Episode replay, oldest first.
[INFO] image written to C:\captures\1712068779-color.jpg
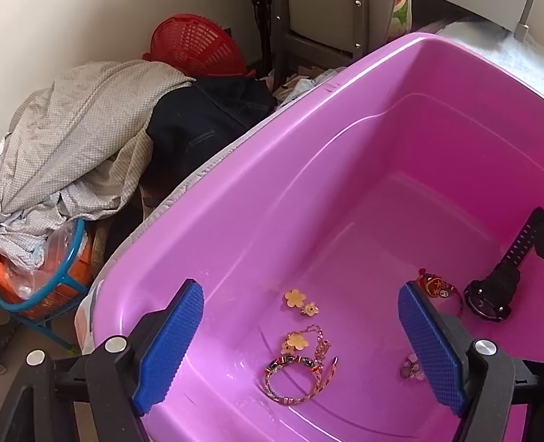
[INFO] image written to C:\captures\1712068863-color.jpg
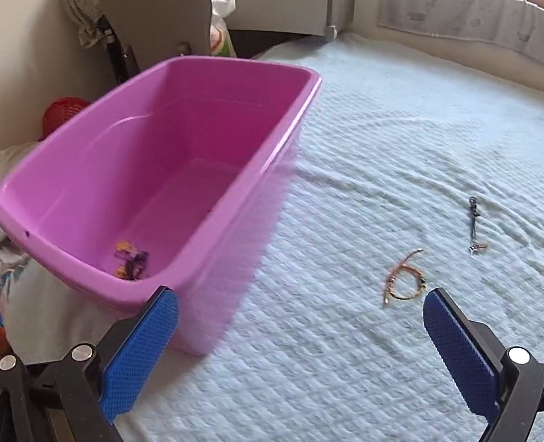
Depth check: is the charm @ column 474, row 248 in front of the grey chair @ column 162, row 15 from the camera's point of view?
Yes
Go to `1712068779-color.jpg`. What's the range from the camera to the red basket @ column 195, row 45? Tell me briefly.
Approximately 75.9 cm.
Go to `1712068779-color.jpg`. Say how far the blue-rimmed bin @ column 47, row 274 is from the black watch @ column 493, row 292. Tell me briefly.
Just about 77.8 cm.
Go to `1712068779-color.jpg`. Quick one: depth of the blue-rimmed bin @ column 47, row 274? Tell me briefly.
Looks like 54.3 cm.
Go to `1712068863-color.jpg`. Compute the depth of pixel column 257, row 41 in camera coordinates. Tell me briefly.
About 103.5 cm.
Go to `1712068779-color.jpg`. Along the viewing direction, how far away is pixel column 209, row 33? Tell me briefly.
About 73.2 cm from the camera.
